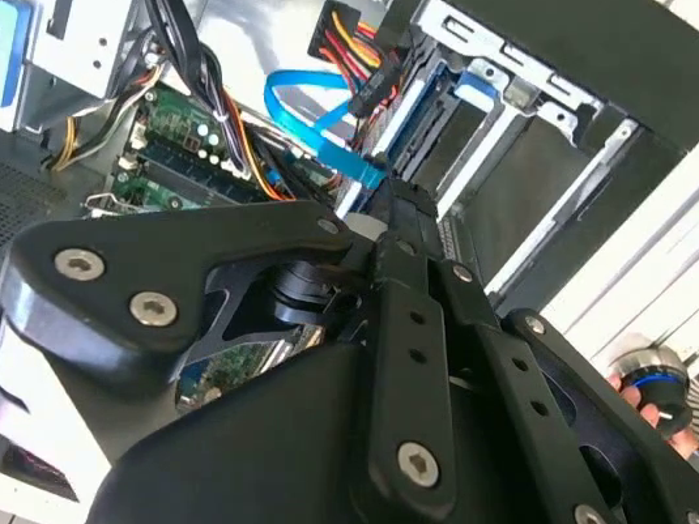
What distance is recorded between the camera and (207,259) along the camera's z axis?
90mm

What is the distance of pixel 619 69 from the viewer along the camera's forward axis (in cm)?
18.3

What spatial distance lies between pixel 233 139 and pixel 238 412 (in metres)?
0.273

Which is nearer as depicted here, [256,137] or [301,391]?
[301,391]

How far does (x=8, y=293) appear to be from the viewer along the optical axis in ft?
0.237

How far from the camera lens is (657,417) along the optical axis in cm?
43.9

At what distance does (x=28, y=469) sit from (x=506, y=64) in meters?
0.393

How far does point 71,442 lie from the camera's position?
0.071 meters

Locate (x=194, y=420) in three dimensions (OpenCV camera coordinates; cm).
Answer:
(-2.0, 2.0, 6.8)

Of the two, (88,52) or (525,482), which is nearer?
(525,482)

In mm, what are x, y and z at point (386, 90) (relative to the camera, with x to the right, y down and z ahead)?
(14, -64, 190)

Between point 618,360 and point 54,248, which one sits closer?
point 54,248

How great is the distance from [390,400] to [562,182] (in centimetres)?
19.5

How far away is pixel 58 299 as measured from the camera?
0.228 feet

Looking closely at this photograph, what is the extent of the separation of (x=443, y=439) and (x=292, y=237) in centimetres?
5.2

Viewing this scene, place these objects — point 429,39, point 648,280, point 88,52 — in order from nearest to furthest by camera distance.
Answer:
point 88,52, point 429,39, point 648,280

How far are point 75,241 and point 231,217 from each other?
0.031 meters

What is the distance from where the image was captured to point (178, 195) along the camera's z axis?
15.97 inches

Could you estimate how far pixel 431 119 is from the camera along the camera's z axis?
0.221 metres

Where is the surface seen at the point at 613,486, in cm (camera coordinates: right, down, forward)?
(5.1, 4.3, 9.9)

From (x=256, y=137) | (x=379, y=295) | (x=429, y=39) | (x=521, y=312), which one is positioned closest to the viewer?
(x=379, y=295)

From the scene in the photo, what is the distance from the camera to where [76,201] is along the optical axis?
37.9cm

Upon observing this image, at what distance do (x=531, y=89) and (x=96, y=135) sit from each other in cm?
31.4
